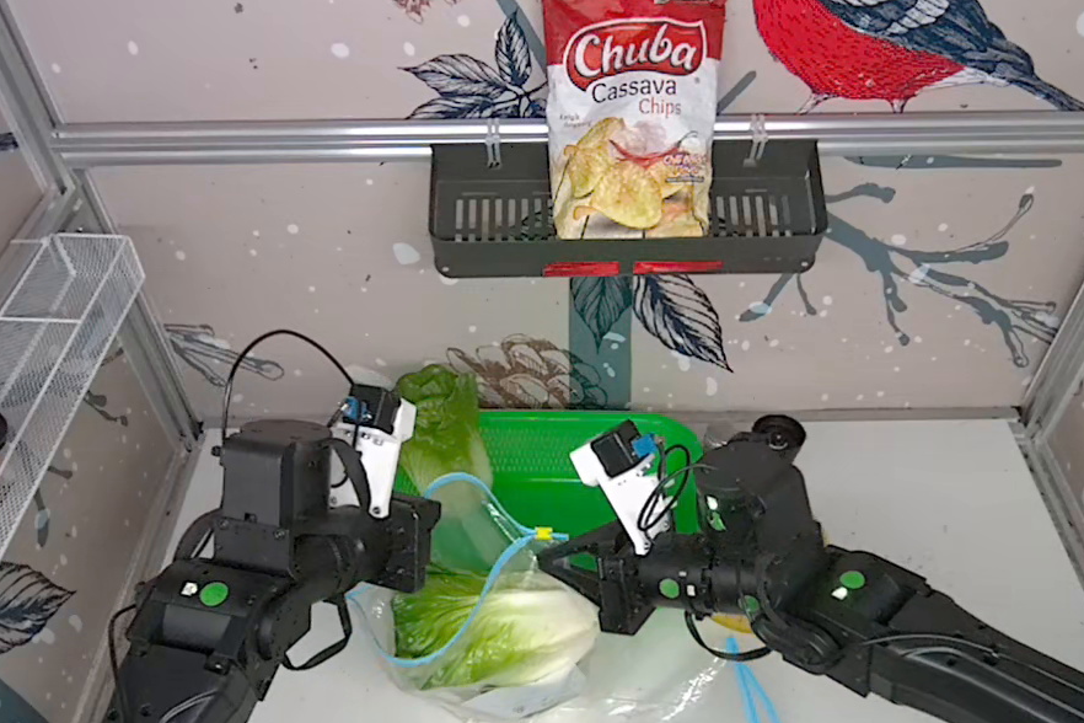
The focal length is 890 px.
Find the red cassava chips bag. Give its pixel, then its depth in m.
(629, 68), 0.866 m
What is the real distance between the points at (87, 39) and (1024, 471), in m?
1.210
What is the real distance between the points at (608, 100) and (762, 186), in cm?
19.5
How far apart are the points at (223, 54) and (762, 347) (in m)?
0.736
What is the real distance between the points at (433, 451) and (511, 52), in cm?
43.2
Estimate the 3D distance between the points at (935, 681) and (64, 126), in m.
0.987
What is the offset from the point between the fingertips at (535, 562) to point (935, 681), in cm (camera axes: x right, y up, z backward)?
24.0, -5.3, 20.7
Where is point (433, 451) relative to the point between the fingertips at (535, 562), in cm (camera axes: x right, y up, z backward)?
-12.8, 10.4, -30.2
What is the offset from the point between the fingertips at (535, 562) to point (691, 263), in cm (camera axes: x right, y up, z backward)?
15.1, 28.7, -17.5
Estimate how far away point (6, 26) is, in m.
0.853
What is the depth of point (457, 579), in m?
0.764
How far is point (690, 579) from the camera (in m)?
0.637
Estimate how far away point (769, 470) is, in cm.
57.8
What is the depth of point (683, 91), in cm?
86.1
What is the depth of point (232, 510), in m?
0.545
